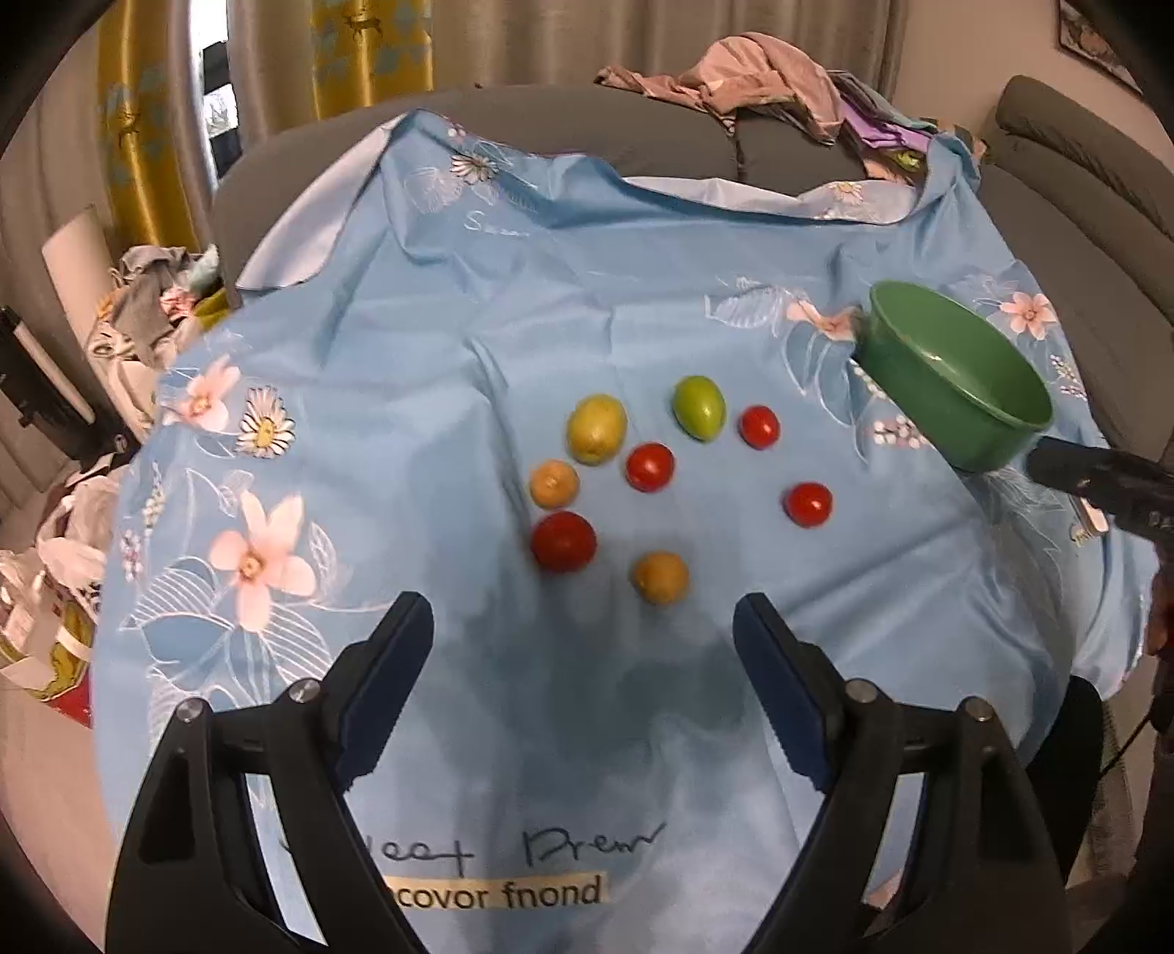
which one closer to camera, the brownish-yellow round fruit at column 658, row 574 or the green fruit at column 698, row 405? the brownish-yellow round fruit
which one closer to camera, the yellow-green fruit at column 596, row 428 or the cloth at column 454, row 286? the yellow-green fruit
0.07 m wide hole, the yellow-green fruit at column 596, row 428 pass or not yes
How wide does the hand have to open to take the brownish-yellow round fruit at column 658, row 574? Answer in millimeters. 27 mm
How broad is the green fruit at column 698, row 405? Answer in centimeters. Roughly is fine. 3 cm
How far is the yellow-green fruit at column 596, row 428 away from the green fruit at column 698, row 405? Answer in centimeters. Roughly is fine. 7 cm
